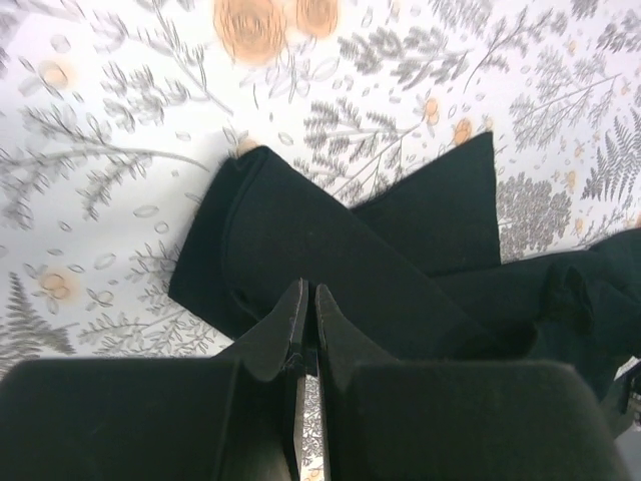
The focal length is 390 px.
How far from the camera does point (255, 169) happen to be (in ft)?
0.70

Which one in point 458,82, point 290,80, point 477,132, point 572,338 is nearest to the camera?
point 290,80

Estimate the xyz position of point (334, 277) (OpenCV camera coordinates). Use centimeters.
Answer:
(1.4, 2.1, 24.9)

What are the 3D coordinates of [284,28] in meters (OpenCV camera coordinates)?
(-0.015, -0.117, 0.211)

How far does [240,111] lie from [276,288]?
10.1cm

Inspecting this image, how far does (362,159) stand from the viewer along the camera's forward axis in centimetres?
25.6

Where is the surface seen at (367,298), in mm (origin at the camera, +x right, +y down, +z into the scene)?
(36, 36, 264)

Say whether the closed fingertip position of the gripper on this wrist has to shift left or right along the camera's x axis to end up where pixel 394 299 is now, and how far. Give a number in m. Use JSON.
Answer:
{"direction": "right", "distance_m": 0.058}

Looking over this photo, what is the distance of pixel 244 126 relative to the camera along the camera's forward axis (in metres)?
0.21

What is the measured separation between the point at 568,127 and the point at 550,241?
0.11 meters

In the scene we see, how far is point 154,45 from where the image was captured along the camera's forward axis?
0.18m

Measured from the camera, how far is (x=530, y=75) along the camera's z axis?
316 mm

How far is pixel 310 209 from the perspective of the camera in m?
0.23

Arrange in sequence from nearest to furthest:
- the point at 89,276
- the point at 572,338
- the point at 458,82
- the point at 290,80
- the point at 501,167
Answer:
the point at 89,276
the point at 290,80
the point at 458,82
the point at 501,167
the point at 572,338

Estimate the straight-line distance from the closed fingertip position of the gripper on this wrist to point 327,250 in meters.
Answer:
0.10

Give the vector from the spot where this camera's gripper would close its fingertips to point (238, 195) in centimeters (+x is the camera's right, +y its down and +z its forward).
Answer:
(-3.8, -4.4, 6.2)

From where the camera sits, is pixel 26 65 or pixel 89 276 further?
pixel 89 276

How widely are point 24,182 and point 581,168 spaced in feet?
1.48

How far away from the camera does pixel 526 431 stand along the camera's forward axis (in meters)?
0.03

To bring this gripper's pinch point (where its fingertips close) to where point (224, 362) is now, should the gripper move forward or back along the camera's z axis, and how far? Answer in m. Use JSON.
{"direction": "back", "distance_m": 0.116}

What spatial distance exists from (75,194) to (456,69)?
254 mm

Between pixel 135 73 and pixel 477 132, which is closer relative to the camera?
pixel 135 73

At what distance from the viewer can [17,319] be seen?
18.3cm

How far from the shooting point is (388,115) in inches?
10.13

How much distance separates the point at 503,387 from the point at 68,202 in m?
0.20

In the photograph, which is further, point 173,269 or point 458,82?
point 458,82

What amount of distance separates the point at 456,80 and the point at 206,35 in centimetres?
17.8
